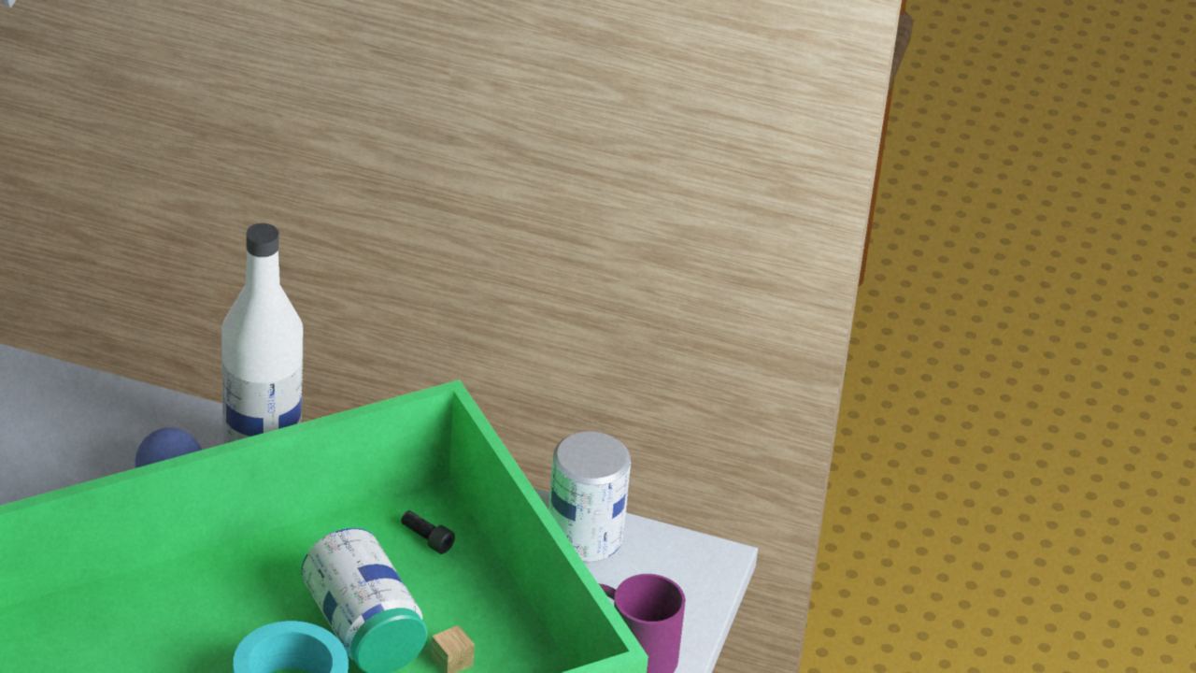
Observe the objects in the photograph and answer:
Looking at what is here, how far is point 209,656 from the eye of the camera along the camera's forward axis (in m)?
3.092

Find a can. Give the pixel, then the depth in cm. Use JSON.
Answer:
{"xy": [590, 493], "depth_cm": 315.9}

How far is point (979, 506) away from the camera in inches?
171.02

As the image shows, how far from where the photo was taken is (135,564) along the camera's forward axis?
3.168 metres

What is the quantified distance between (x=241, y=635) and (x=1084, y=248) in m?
1.986

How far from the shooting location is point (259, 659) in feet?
10.035

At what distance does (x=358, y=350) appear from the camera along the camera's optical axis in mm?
3663

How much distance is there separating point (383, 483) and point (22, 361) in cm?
41.4

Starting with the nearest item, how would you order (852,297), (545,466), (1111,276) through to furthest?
(852,297), (545,466), (1111,276)

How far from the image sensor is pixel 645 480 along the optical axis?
143.70 inches

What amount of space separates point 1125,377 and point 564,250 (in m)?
1.321

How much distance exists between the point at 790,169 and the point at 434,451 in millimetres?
452

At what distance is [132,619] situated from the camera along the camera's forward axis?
3122 millimetres

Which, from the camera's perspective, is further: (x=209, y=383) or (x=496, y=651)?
(x=209, y=383)

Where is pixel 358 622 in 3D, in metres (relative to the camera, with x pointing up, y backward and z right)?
(-0.261, -3.049, -0.218)

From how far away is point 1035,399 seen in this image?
451.1cm

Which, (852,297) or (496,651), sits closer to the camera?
(496,651)

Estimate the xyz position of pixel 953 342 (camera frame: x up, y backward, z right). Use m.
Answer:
(-0.008, -4.590, 0.487)

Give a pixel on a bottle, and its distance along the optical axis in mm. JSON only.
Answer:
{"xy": [261, 348], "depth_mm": 3137}
